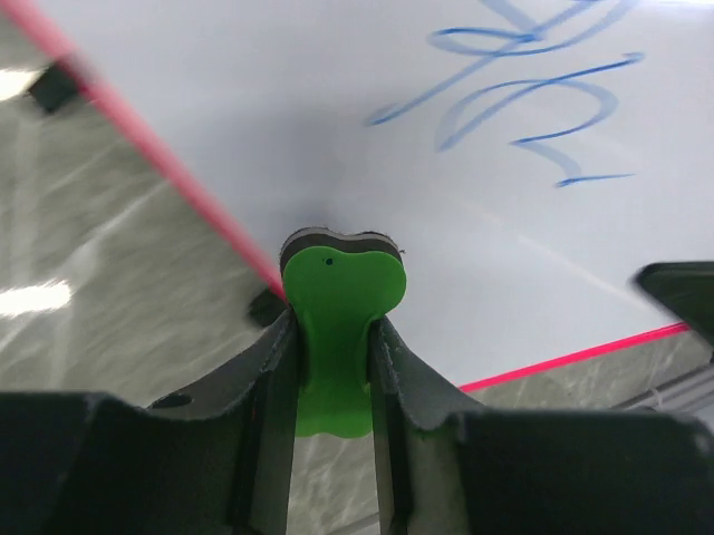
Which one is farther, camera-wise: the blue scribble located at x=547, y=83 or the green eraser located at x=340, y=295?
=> The blue scribble.
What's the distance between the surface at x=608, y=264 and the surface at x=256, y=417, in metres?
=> 0.186 m.
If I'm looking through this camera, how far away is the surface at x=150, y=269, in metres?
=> 0.243 m.
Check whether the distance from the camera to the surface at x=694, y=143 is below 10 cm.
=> No.
